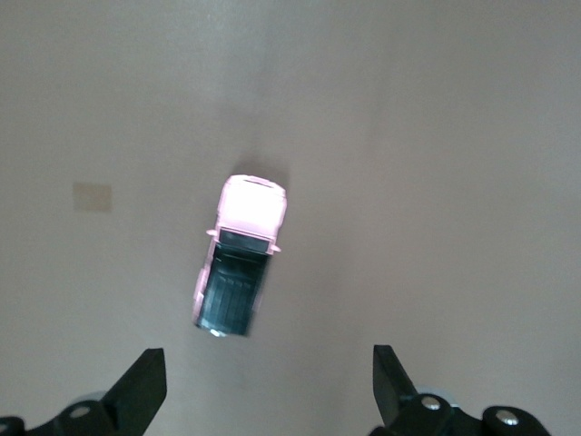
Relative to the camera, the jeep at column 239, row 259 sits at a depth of 26.9 centimeters.
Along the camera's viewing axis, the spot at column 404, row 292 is 34.2 centimeters out.
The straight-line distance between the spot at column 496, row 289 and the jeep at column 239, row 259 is 26.6 centimeters.
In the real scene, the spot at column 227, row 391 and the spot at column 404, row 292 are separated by 19.7 centimeters, point to point.
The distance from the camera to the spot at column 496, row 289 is 35.6 centimeters.
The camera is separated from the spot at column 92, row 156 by 27.9 centimeters.
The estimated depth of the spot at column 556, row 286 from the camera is 36.6 centimeters.
